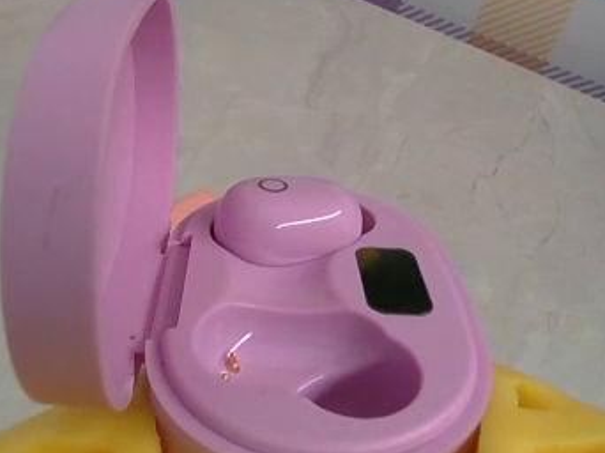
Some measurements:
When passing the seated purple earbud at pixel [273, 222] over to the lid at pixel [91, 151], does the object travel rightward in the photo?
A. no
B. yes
A
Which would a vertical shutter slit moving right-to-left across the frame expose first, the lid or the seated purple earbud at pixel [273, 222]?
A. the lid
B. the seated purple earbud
B
